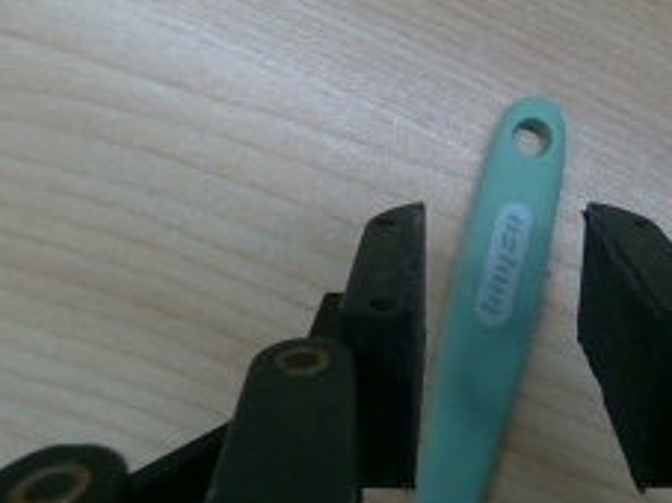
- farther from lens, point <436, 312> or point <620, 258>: Point <436, 312>
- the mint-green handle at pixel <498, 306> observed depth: 5.0 inches
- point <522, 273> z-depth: 5.0 inches
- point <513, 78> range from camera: 5.1 inches
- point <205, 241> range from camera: 5.5 inches
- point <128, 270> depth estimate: 5.6 inches
